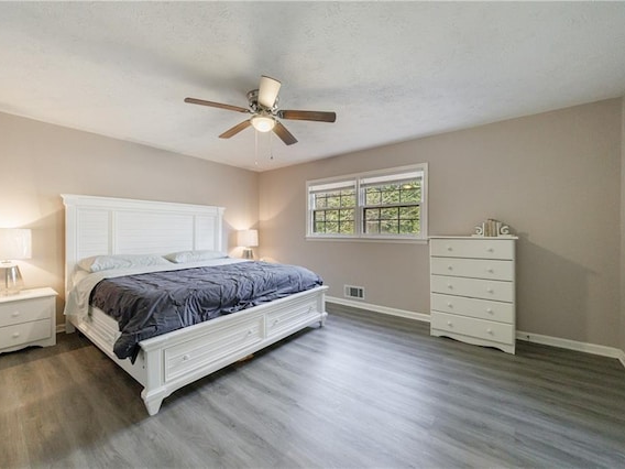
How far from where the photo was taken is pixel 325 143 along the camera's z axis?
3896 millimetres

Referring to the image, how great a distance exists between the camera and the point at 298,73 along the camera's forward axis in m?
2.18

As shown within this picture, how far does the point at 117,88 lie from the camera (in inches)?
94.2

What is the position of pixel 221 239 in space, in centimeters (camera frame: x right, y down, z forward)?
(-168, 9, 492)

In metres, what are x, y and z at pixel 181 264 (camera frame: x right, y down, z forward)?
(-1.78, 0.41, 3.59)

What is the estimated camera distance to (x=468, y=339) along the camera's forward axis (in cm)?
296

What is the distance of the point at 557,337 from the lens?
2898 mm

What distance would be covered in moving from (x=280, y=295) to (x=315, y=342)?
0.67m

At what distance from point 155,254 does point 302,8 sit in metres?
3.49

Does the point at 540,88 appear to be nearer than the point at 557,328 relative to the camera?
Yes

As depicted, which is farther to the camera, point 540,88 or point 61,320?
point 61,320

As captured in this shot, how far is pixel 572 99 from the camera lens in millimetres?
2669

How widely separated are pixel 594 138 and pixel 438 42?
2.16 metres

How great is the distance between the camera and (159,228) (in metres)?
4.03

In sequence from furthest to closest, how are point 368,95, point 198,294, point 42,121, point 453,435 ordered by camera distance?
point 42,121 → point 368,95 → point 198,294 → point 453,435

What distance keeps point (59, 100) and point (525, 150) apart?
16.1 feet

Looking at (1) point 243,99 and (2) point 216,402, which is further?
(1) point 243,99

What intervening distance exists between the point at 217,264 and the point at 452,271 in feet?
9.67

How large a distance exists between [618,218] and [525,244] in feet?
2.44

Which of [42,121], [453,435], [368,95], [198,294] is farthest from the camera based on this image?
[42,121]

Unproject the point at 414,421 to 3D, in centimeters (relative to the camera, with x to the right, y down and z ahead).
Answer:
(66, 121, 176)

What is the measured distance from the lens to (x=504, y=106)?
2799 millimetres

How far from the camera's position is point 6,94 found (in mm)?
2457
